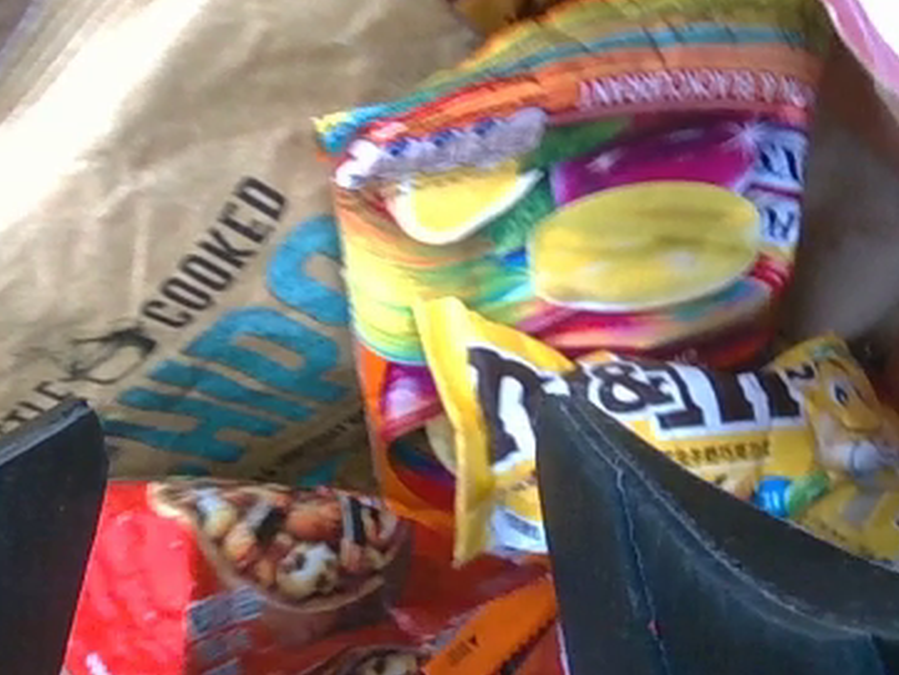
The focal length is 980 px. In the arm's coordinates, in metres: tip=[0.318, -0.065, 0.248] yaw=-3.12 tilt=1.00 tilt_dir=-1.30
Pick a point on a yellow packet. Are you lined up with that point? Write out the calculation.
Yellow packet: pixel (795, 437)
Where the gripper would land if lowered vertically: (428, 403)
Error right in the image ≈ 0.069 m
Error up in the image ≈ -0.005 m
Image right, in the arm's axes = (cos(yaw), sin(yaw)) = (cos(-3.12), sin(-3.12)) = (-1.000, -0.022)
Image up, in the arm's axes = (-sin(yaw), cos(yaw)) = (0.022, -1.000)
Move = error right × image right + error up × image up = 0.069 × (-1.000, -0.022) + (-0.005) × (0.022, -1.000) = (-0.069, 0.003) m
Goal = tip + move = (0.318, -0.065) + (-0.069, 0.003) = (0.249, -0.062) m
Distance to move = √((-0.069)² + 0.003²) = 0.069 m
Lined up (within 0.02 m)? 0.069 ≥ 0.02, so no
